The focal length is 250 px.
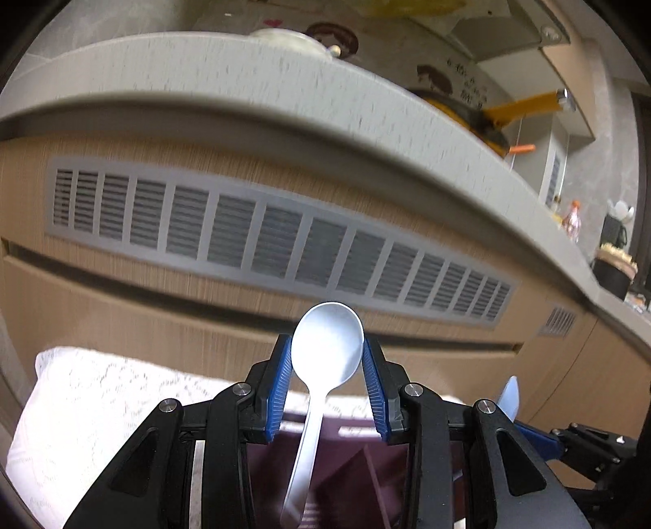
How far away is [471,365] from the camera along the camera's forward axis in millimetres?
326

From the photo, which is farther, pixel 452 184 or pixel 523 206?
pixel 523 206

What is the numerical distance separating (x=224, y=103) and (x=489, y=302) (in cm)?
35.4

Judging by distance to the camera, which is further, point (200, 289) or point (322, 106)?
point (200, 289)

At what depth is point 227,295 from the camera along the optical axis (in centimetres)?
19.8

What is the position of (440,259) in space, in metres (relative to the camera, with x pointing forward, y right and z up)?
(0.232, 0.114, 0.016)

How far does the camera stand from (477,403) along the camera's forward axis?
0.210 ft

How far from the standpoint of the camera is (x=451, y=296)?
0.841 ft

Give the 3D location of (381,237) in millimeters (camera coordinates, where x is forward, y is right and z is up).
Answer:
(209, 46, 32)

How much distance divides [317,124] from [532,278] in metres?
0.372

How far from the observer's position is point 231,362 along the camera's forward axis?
229 mm

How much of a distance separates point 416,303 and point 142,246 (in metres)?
0.262

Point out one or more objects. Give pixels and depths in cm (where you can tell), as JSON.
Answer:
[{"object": "white lace-patterned cloth", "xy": [102, 399]}, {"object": "white plastic spoon", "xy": [326, 346], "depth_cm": 12.8}, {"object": "grey vent grille", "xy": [265, 240], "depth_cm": 18.7}, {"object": "dark purple utensil holder", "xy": [358, 460], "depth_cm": 13.6}]

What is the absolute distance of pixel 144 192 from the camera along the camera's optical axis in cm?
14.9

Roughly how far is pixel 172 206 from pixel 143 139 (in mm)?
63

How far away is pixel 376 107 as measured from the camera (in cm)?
14.3

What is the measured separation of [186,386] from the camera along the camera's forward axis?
210mm

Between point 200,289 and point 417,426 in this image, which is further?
point 200,289
